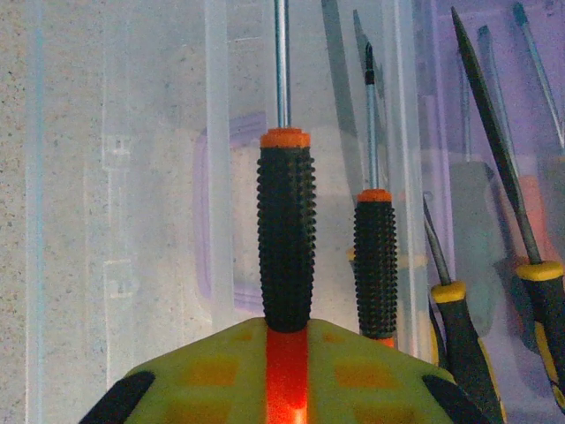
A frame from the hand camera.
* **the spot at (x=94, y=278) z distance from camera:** 9.6 inches.
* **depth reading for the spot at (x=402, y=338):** 4.3 inches.
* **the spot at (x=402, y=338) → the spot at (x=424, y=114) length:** 6.4 inches.
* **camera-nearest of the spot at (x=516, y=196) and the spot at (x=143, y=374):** The spot at (x=143, y=374).
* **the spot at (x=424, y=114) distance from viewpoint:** 8.8 inches.
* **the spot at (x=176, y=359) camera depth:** 2.7 inches.
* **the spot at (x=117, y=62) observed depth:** 9.9 inches.
